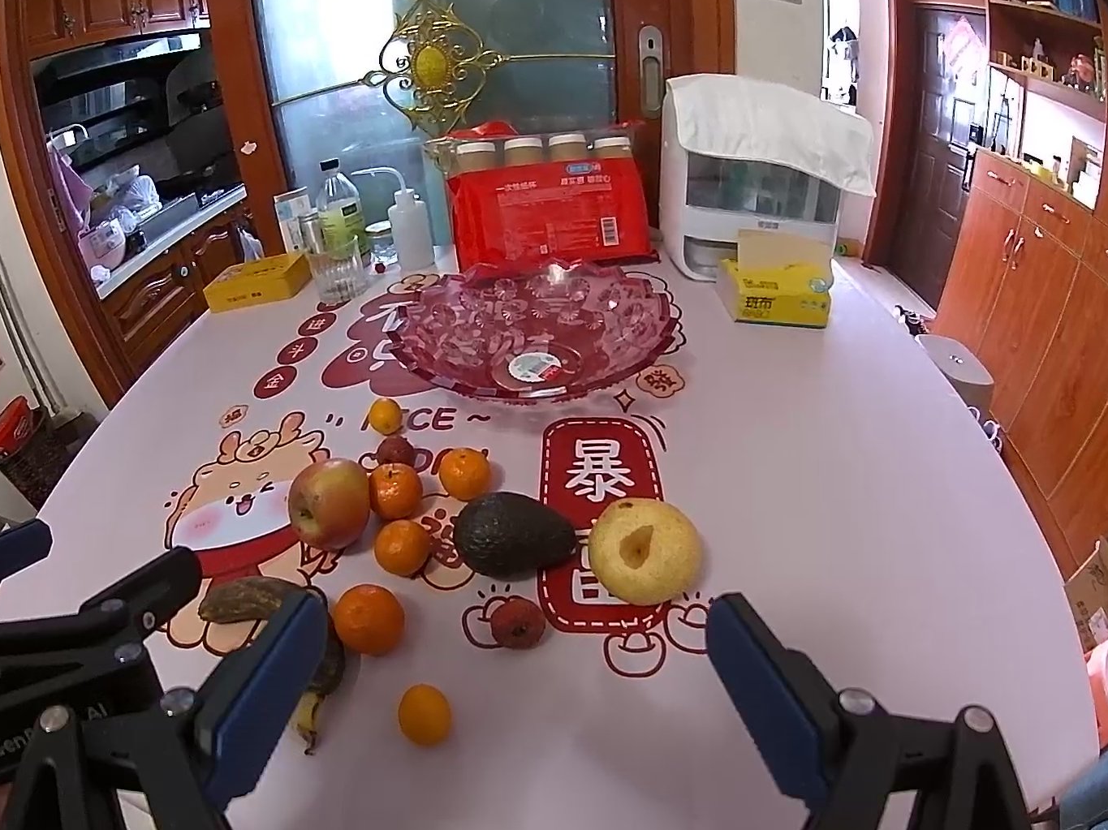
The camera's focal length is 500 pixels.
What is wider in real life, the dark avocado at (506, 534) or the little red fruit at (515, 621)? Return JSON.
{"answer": "dark avocado"}

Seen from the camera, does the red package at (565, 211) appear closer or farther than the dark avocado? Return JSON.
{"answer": "farther"}

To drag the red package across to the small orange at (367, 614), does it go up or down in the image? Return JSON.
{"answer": "down"}

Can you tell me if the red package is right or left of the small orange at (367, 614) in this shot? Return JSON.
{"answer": "right"}

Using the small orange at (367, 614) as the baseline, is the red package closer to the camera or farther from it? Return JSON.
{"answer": "farther"}

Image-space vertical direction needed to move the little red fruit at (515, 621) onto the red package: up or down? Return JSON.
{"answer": "up"}

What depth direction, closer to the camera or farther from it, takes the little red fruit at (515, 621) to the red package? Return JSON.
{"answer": "farther"}

